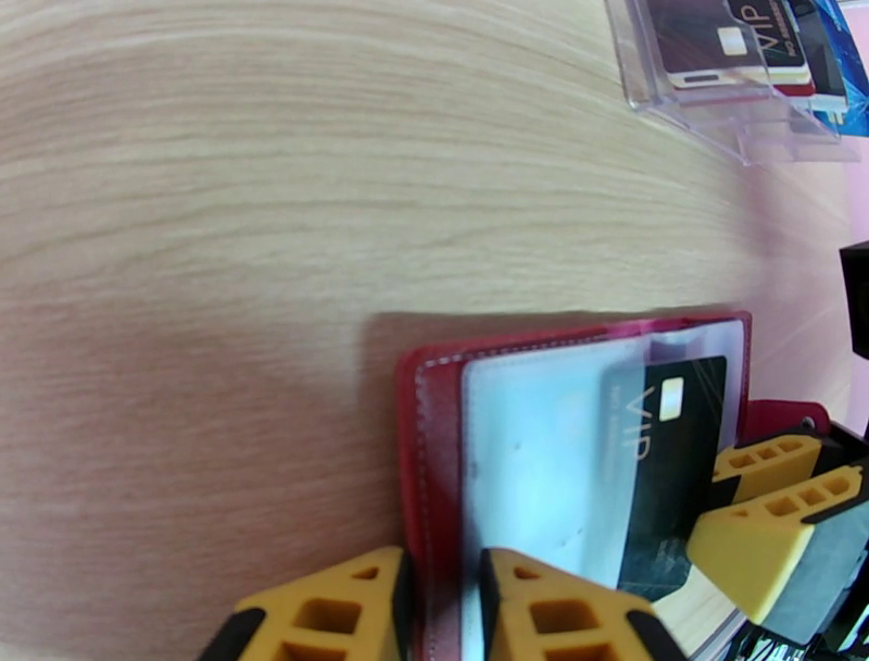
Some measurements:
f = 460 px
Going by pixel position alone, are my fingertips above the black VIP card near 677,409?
no

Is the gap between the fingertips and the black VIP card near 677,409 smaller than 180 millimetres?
yes

